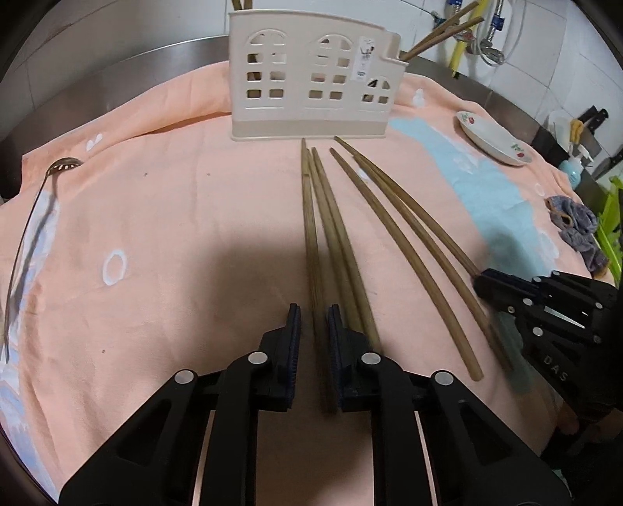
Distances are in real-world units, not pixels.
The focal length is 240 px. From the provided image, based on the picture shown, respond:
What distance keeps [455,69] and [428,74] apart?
0.093 meters

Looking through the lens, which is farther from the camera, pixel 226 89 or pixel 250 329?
pixel 226 89

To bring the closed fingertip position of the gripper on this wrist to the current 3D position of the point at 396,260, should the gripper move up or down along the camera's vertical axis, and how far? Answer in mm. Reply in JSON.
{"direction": "up", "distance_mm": 29}

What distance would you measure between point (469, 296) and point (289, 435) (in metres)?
0.145

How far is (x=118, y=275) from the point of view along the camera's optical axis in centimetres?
12.1

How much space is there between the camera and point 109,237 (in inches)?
5.35

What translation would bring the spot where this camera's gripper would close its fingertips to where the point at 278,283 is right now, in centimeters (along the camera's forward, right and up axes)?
(0.6, -2.0, 1.6)

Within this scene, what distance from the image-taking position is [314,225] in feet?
0.543

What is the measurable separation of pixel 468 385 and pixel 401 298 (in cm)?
7.4

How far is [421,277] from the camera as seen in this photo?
5.92 inches

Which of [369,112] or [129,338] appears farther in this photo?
[369,112]

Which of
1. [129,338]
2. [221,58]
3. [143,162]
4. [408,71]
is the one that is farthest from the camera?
[408,71]

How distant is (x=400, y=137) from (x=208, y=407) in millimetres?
340

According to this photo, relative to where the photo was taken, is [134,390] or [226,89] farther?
[226,89]

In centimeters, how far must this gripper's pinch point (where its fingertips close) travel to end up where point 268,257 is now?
4.4

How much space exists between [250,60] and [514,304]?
286 mm

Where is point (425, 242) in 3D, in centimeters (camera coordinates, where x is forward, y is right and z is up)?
(17.2, 8.6, 0.7)

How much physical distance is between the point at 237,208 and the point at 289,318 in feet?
0.319

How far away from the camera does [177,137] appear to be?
22.1 cm

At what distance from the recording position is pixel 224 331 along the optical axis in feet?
0.377

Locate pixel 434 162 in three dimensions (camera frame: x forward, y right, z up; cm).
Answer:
(25.8, 15.2, 11.2)

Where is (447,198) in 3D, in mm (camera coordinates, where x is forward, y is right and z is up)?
(214, 136, 54)

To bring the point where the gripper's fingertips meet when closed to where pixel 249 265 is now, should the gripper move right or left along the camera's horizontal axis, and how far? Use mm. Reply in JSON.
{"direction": "left", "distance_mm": 38}

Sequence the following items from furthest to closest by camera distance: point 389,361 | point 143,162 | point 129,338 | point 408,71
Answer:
point 408,71 > point 143,162 > point 129,338 > point 389,361

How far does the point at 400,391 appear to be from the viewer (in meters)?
0.061

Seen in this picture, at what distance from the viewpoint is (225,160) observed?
20.1cm

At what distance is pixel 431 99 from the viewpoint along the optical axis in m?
0.365
